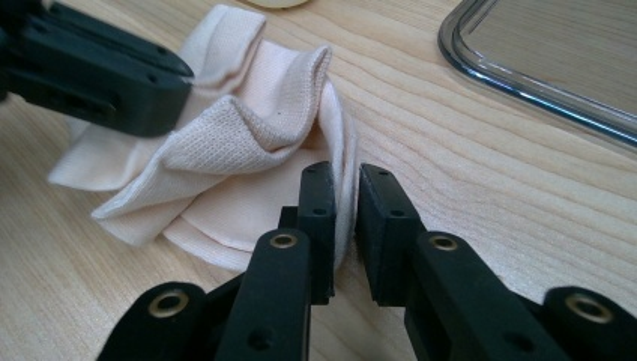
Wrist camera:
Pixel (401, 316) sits ten centimetres from the camera.
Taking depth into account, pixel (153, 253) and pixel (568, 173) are fifteen centimetres apart.
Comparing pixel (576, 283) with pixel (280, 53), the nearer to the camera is pixel (576, 283).
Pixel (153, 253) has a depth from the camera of eleven centimetres.
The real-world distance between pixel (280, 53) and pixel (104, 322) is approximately eleven centimetres.
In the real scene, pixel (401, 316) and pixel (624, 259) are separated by seven centimetres, point to point.
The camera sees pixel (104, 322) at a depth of ten centimetres.
